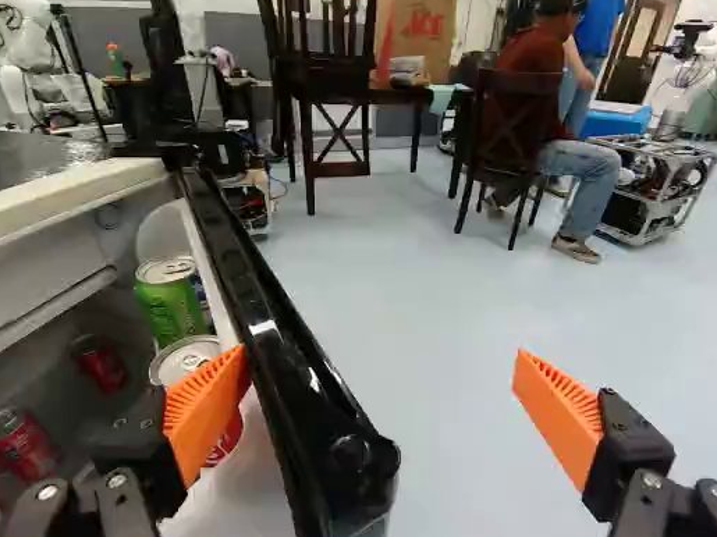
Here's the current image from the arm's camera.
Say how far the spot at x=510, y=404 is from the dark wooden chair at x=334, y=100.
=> about 1.8 metres
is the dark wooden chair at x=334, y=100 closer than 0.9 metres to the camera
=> nope
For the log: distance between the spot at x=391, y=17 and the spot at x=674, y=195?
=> about 2.1 metres
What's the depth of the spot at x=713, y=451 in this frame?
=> about 0.9 metres
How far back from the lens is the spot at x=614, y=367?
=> about 1.1 metres
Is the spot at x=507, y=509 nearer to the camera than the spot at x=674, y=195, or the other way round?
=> the spot at x=507, y=509
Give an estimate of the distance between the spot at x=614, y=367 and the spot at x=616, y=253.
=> about 1.1 metres
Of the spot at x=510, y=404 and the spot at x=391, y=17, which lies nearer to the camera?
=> the spot at x=510, y=404
